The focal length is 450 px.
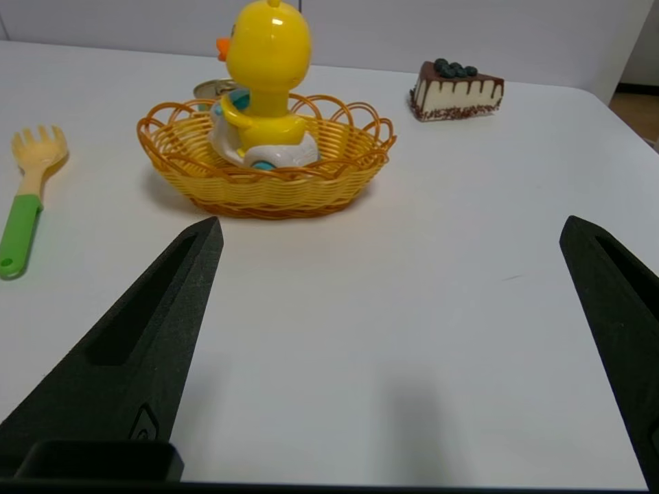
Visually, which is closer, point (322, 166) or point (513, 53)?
point (322, 166)

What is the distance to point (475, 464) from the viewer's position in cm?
19.0

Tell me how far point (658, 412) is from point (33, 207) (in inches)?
13.94

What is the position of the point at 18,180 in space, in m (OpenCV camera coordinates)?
(-0.242, -0.052, 0.357)

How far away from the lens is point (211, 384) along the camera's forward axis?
219 millimetres

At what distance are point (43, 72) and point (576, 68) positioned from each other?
0.68 metres

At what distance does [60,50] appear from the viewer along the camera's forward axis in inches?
23.98

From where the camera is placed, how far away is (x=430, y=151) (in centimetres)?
42.6

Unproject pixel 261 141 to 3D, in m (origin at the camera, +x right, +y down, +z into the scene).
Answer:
(-0.045, -0.071, 0.303)

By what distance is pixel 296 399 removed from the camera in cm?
21.3

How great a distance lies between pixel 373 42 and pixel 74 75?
371 millimetres

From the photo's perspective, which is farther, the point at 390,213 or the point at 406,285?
the point at 390,213

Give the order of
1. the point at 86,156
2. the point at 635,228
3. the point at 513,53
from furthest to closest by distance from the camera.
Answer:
the point at 513,53, the point at 86,156, the point at 635,228

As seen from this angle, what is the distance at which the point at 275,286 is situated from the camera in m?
0.27

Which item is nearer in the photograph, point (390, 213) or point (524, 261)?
point (524, 261)

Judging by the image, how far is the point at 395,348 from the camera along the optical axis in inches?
9.38

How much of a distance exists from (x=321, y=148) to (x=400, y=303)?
0.516 feet

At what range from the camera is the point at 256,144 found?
304mm

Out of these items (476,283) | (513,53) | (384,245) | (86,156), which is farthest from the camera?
(513,53)

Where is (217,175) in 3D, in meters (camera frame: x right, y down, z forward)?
(-0.072, -0.046, 0.295)

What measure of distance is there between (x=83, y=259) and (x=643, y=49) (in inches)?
129.79

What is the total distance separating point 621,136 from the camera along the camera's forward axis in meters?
0.48
